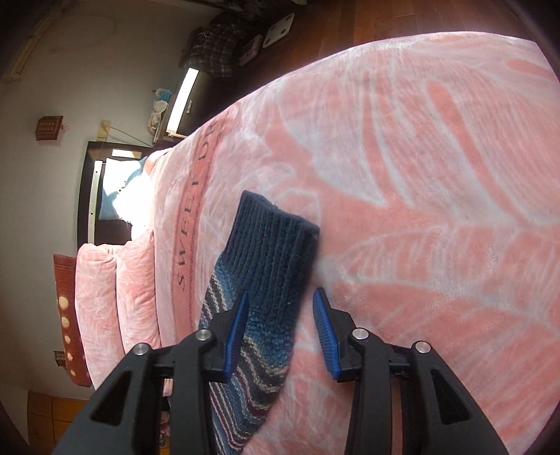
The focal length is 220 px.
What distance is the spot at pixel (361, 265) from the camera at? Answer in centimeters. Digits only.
10.3
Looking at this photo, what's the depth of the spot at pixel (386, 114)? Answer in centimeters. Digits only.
9.4
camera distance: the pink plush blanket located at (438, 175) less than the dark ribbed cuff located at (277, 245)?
Yep.
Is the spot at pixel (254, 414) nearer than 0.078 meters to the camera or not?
Nope.
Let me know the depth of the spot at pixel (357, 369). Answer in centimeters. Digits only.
6.0
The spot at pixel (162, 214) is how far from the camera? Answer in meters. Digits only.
0.559
